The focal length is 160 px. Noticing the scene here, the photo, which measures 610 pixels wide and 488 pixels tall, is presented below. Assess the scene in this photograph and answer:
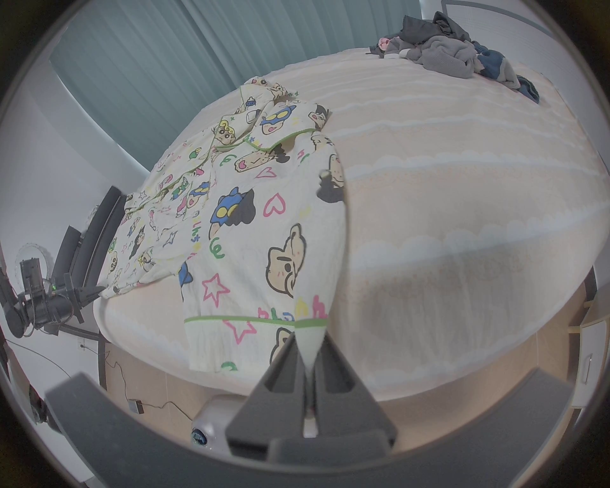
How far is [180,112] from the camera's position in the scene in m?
1.102

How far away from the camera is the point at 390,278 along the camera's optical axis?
0.288ft

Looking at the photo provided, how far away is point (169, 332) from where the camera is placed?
0.405ft

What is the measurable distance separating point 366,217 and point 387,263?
3.5 centimetres

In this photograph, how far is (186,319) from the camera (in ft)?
0.384

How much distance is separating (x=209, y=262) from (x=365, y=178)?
14.7 cm

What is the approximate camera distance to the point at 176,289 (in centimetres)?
13.7

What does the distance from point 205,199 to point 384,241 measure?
0.628ft

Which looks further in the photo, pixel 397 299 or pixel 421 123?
pixel 421 123

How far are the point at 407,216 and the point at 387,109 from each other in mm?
176

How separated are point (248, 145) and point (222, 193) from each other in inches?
2.93

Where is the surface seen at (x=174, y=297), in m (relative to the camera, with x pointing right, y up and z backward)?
(-0.131, -0.054, -0.135)

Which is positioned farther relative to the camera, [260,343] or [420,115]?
[420,115]

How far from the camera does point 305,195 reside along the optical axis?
0.119 m

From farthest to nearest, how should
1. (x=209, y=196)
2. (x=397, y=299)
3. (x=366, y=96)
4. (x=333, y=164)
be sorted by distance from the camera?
1. (x=366, y=96)
2. (x=209, y=196)
3. (x=333, y=164)
4. (x=397, y=299)

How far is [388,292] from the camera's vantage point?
0.085 meters

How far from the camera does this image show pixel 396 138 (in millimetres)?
135

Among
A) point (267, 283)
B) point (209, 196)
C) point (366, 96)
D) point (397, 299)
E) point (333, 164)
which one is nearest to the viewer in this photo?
point (397, 299)

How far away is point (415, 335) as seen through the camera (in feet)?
0.243

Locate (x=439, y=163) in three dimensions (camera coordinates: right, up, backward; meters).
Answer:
(0.115, 0.069, -0.107)

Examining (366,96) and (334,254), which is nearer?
(334,254)

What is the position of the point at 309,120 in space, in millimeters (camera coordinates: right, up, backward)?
(5, 146, -167)

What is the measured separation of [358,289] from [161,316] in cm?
19.7
